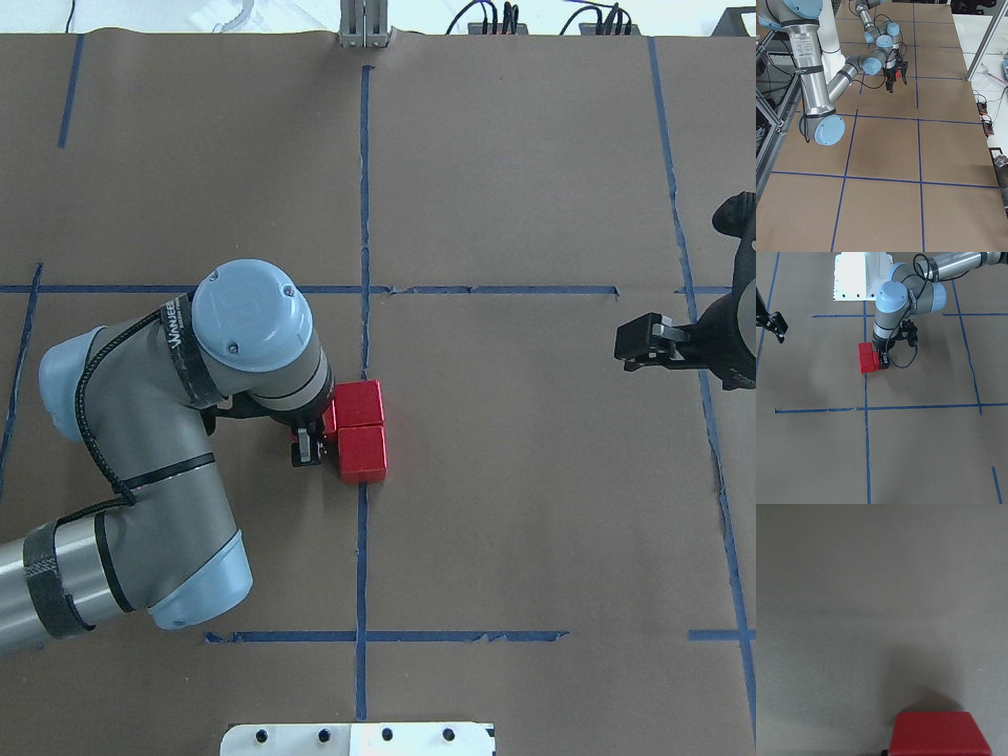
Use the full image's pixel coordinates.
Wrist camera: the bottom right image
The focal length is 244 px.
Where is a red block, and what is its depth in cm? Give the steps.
Position in the image: (937, 735)
Endpoints: (892, 733), (981, 733)
Size in the image = 981 - 892 = 89 px
True size ≈ 4.8 cm
Distance = focal length × true size / size in the image = 244 × 4.8 / 89 = 13.2 cm
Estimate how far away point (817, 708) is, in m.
0.162
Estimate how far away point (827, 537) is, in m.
0.153
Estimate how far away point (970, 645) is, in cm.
16.5
